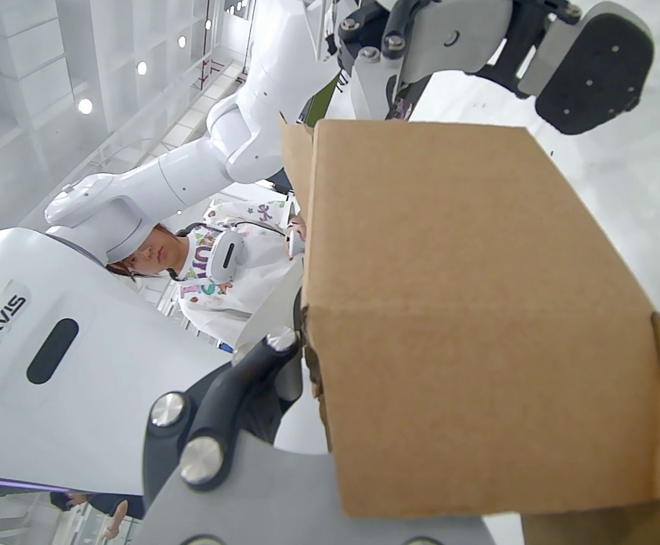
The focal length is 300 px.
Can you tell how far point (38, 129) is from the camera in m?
3.72 m.
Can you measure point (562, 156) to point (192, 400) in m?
0.30 m.
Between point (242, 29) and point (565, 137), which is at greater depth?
Point (242, 29).
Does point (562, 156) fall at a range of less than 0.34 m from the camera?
Yes.
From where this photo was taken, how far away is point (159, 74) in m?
5.30 m.
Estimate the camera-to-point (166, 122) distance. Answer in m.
5.80 m.
